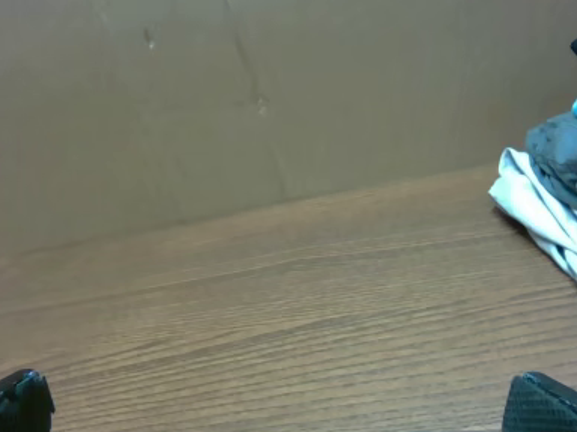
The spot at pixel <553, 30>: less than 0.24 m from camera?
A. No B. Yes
A. No
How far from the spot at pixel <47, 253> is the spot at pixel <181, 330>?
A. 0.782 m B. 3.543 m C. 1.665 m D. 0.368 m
D. 0.368 m
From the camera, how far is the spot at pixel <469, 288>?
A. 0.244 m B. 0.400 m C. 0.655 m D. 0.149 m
B. 0.400 m
